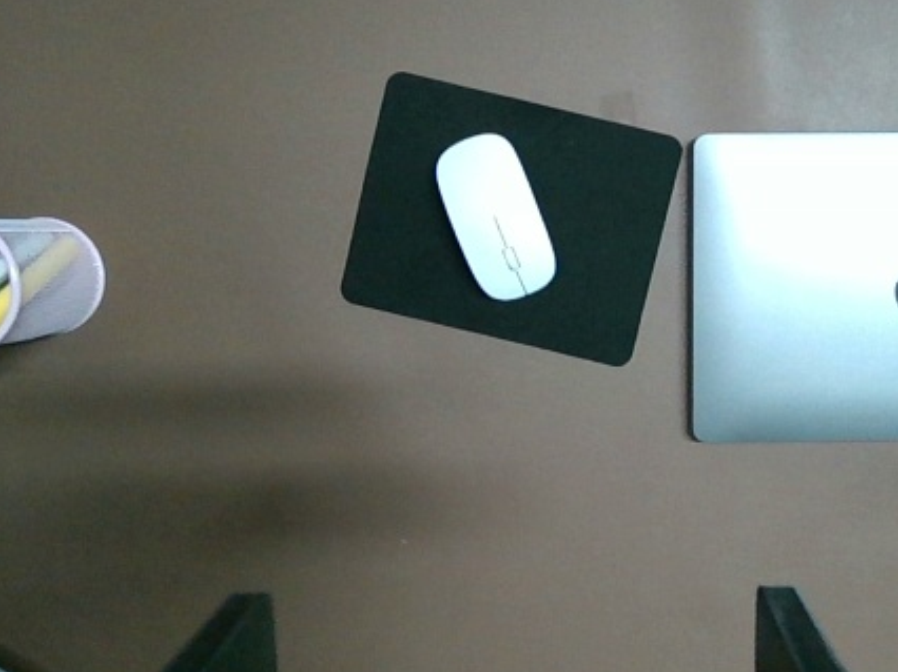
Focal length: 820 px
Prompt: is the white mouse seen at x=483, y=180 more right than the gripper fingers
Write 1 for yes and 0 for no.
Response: 0

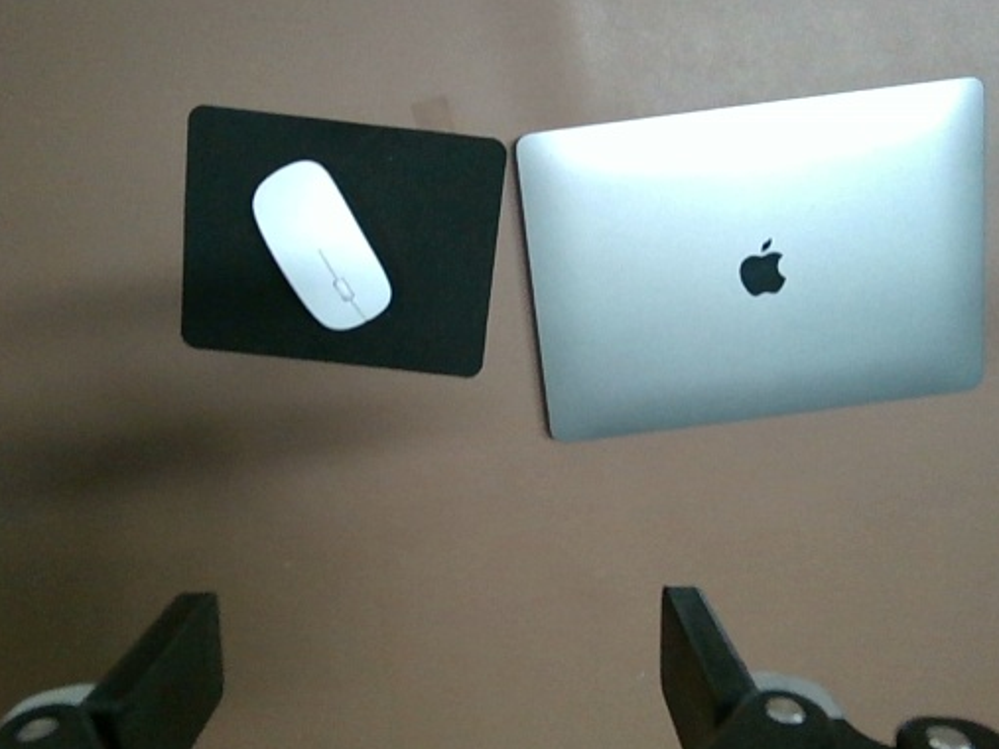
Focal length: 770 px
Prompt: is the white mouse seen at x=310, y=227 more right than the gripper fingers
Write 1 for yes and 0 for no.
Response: 0

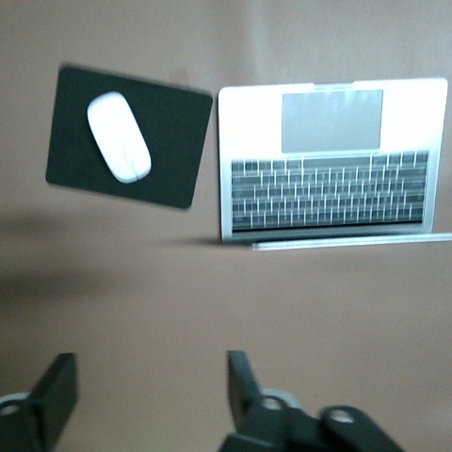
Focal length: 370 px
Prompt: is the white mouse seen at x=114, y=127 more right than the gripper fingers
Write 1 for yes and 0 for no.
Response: 0

